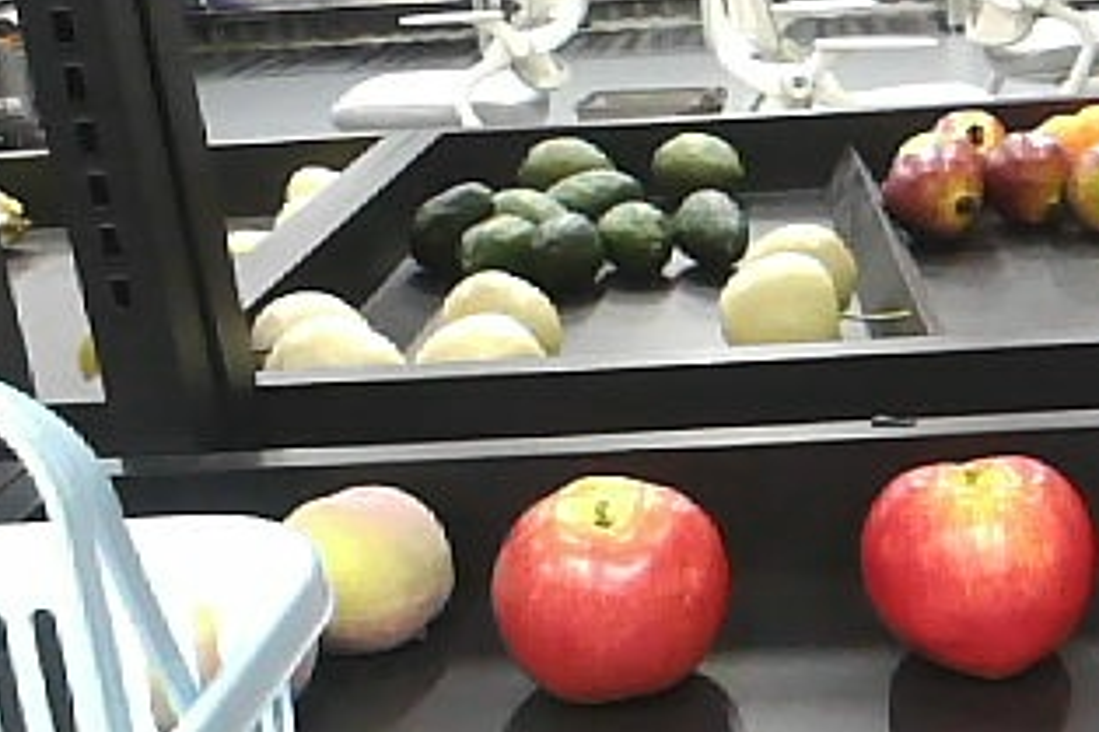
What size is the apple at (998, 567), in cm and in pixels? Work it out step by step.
Actual size ≈ 9.7 cm
Opposite edges: (862, 567), (1097, 567)
Size in pixels = 1097 - 862 = 235 px
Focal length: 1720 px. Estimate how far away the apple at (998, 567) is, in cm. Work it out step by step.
Distance = focal length × actual size / size in pixels = 1720 × 9.7 / 235 = 71.0 cm
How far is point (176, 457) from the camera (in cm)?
84.6
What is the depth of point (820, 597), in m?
0.808
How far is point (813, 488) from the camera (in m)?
0.811
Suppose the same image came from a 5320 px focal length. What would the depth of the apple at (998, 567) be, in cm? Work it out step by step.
Distance = focal length × actual size / size in pixels = 5320 × 9.7 / 235 = 219.6 cm
